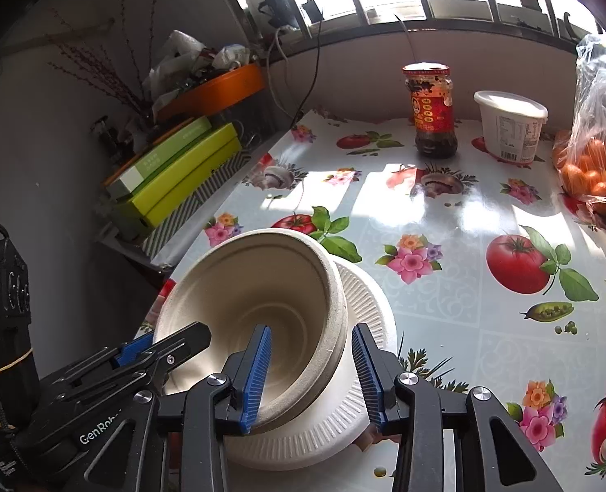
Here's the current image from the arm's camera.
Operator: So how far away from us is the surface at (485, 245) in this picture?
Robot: Approximately 18.9 cm
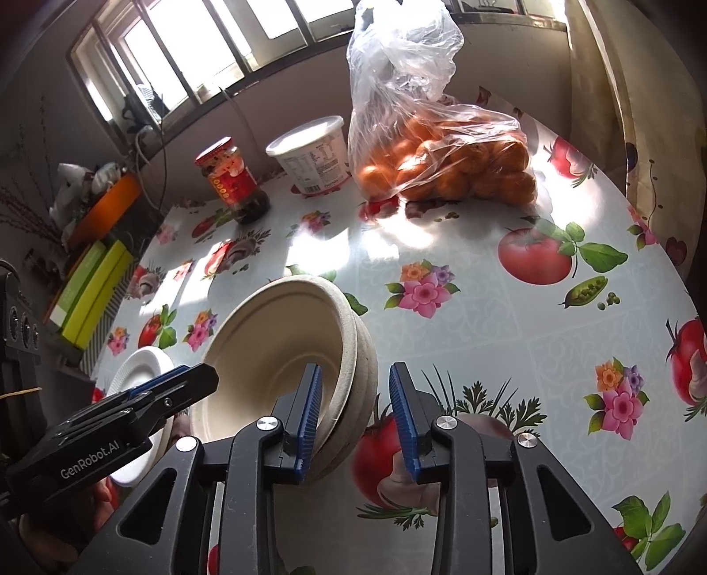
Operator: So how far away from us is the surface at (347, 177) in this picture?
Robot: Approximately 37.7 cm
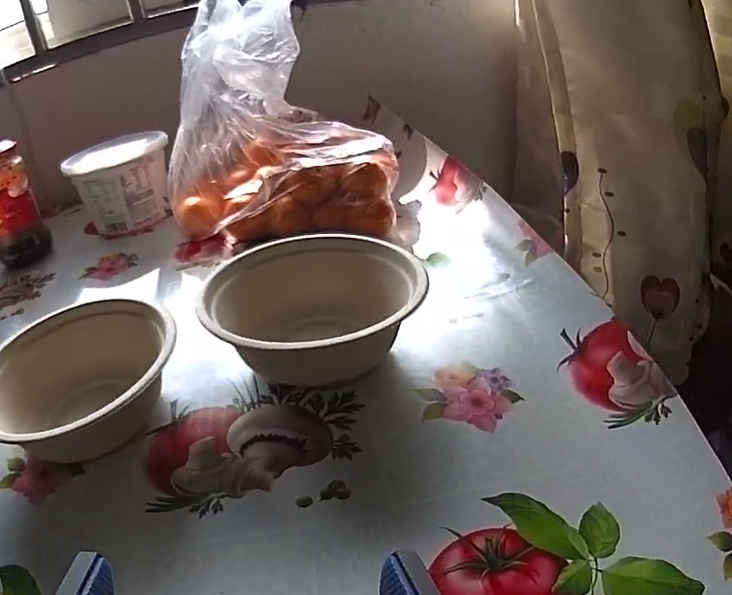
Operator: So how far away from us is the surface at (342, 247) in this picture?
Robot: Approximately 36.1 cm
